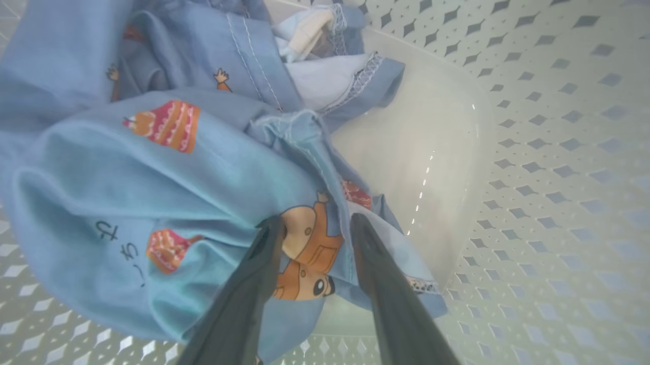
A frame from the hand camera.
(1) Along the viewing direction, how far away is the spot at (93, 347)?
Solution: 0.118m
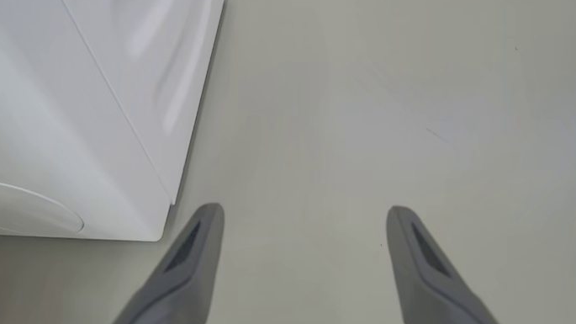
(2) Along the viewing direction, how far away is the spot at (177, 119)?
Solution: 0.405m
